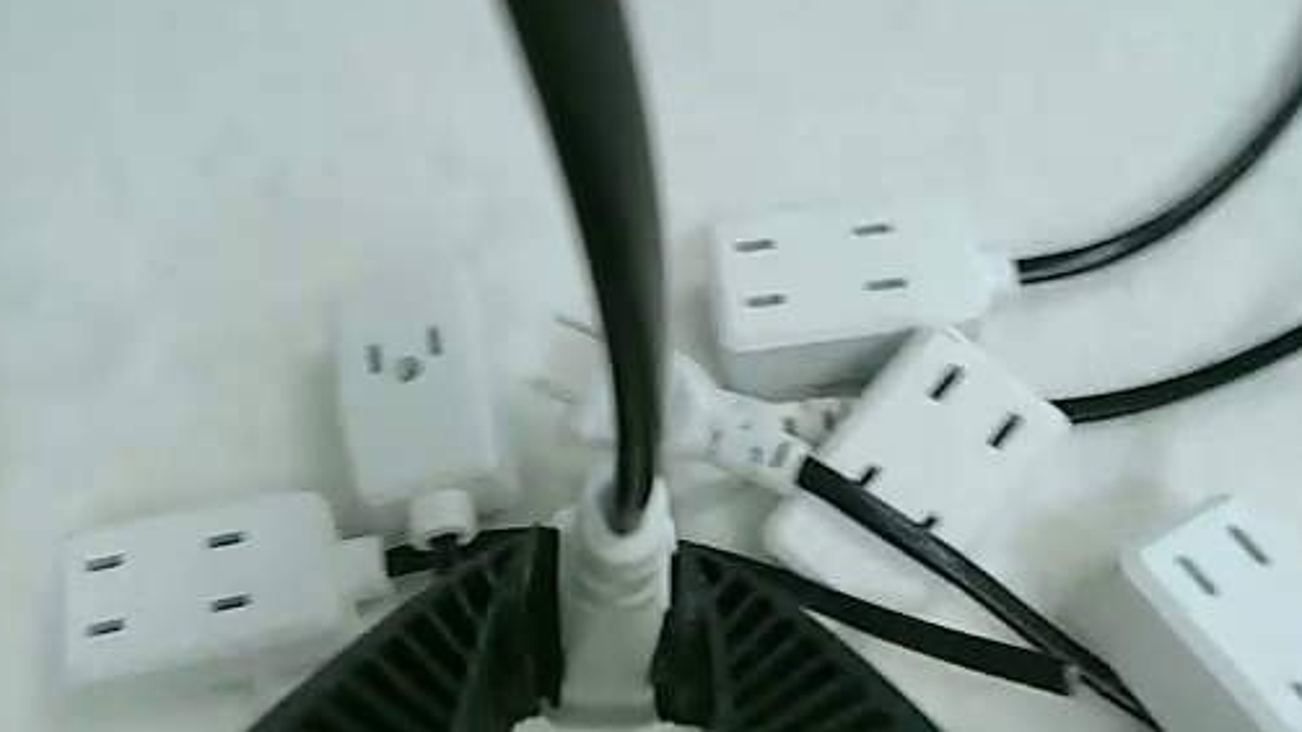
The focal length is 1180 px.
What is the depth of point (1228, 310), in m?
0.219
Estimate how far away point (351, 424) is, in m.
0.218
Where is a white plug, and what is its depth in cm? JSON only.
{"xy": [610, 619], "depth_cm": 12.4}
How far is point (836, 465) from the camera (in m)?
0.196
